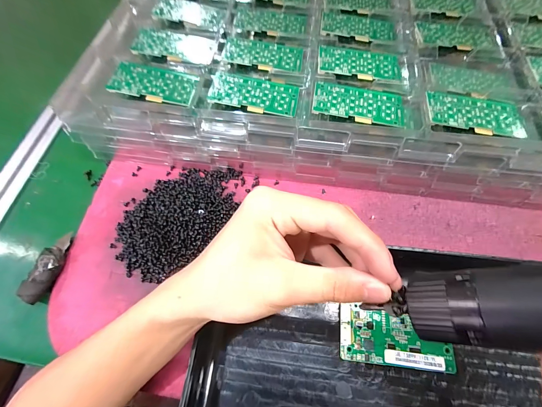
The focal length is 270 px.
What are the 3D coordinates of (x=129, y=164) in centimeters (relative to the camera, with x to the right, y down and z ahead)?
(-17.1, -4.7, 33.1)

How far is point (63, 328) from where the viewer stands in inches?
10.20

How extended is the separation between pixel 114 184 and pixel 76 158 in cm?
7.6

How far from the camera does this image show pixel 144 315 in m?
0.172

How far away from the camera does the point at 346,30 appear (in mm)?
345

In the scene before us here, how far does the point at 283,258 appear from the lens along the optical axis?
0.152 metres

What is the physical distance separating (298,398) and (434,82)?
0.357m

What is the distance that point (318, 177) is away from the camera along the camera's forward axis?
1.045ft

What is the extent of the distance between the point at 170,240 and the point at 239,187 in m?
0.096

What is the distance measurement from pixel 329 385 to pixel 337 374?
0.011 metres

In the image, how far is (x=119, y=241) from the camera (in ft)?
0.948

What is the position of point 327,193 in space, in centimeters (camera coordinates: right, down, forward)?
(6.5, -1.2, 31.5)

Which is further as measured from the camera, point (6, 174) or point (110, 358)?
point (6, 174)

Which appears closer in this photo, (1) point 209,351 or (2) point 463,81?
(1) point 209,351

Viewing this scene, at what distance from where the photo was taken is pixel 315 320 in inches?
9.99

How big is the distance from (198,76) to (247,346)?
0.287 metres

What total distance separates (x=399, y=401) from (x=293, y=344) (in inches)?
3.77

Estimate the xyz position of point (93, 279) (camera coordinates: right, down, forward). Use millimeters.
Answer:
(-177, 76, 273)

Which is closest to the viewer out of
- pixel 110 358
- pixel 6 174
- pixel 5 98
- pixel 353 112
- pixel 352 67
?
pixel 110 358

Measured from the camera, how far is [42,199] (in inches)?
12.60

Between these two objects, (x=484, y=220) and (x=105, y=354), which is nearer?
(x=105, y=354)

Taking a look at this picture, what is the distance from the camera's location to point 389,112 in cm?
28.6

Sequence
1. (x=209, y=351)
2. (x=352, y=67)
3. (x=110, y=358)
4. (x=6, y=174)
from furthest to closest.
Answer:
(x=6, y=174) → (x=352, y=67) → (x=209, y=351) → (x=110, y=358)
